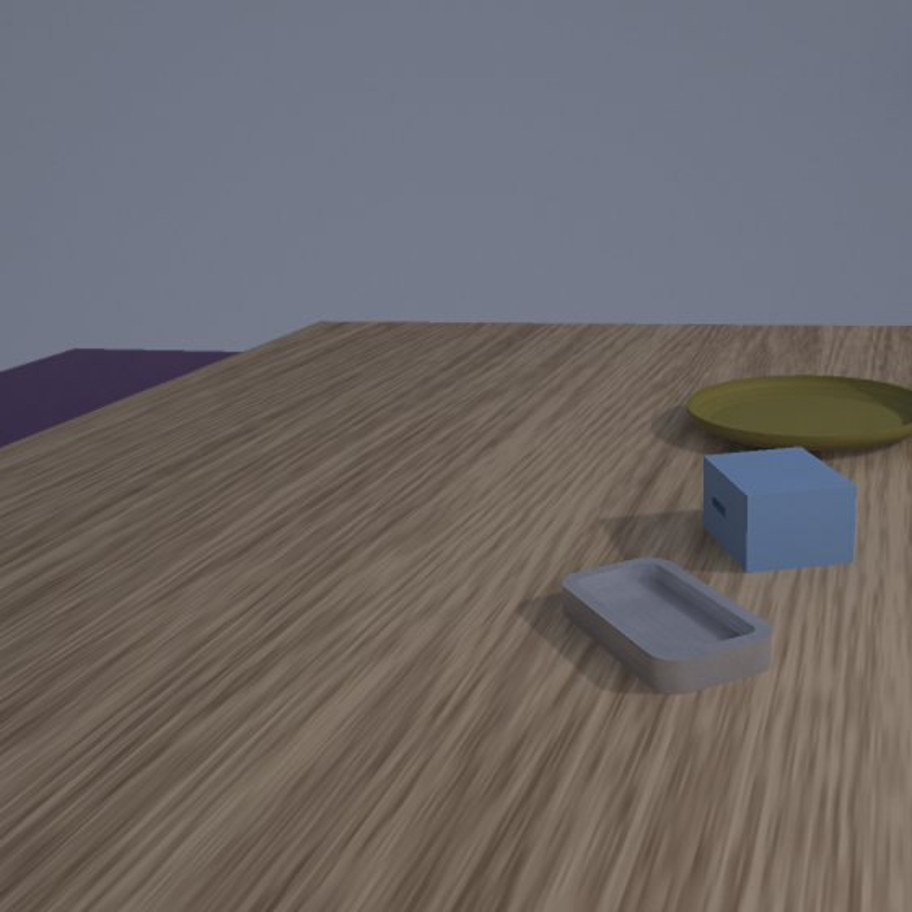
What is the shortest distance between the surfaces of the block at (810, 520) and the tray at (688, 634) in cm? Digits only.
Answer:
4.2
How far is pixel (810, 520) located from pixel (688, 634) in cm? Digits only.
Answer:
10.7
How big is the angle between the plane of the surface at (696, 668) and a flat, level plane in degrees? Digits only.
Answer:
90
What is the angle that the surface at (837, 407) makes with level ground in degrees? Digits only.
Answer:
0
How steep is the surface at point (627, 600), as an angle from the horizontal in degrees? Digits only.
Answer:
0
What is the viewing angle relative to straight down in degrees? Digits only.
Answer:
73
